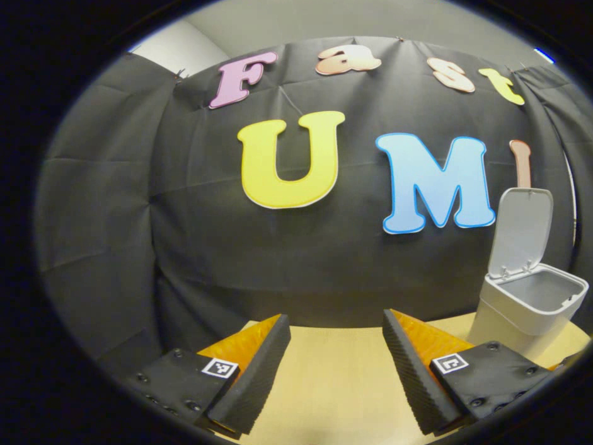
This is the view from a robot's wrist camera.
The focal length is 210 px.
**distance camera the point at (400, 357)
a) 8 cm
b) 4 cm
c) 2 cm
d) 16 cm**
a) 8 cm

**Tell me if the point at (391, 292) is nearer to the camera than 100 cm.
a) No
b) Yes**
b) Yes

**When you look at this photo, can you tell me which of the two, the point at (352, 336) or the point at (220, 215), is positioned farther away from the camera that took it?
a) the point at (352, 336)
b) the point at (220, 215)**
b) the point at (220, 215)

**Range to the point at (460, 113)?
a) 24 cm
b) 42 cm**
b) 42 cm

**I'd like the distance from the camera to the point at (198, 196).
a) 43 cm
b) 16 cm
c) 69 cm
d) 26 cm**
c) 69 cm

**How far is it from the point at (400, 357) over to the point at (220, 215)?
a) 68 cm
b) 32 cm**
a) 68 cm

